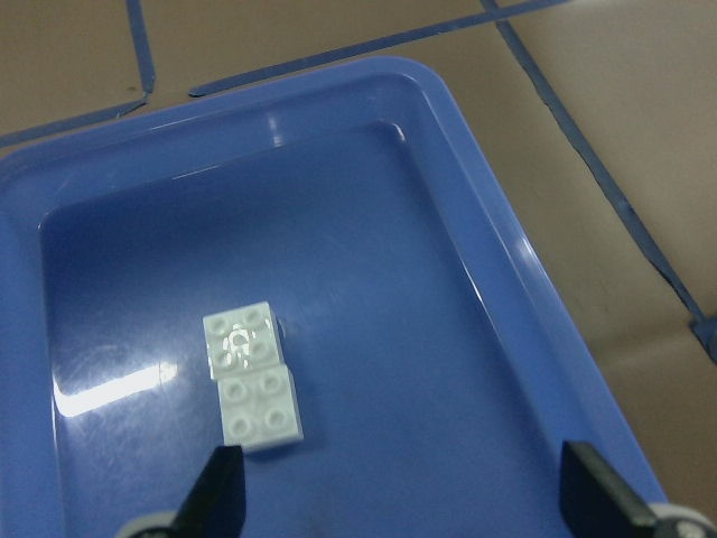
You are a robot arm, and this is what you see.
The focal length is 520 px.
Checking: how far is the spot at pixel column 687, row 352 from my camera right now?
about 25.7 centimetres
For this image, is the camera closer to the spot at pixel column 129, row 160 or not, when compared with the spot at pixel column 152, row 59? (Y/N)
Y
Range to the spot at pixel column 382, row 464?
about 23.6 centimetres
How far from the camera would you say the spot at pixel column 356, row 503 is?
about 22.9 centimetres
Give me the depth of the spot at pixel column 555, row 76.
about 33.6 centimetres
Estimate the true distance between the spot at pixel column 382, row 464 and the spot at pixel column 356, row 503.
about 2.0 centimetres
Where along the depth axis is the spot at pixel column 599, row 45, counting from the camera?
about 34.8 centimetres
